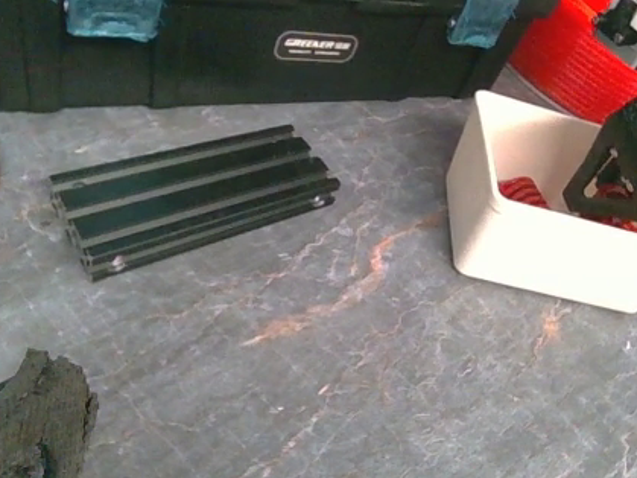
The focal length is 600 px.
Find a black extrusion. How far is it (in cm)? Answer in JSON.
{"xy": [134, 212], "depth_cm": 30.4}
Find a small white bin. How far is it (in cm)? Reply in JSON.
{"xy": [564, 254], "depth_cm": 35.0}
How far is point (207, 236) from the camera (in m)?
0.324
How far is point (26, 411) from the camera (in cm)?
8.0
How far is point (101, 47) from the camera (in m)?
0.334
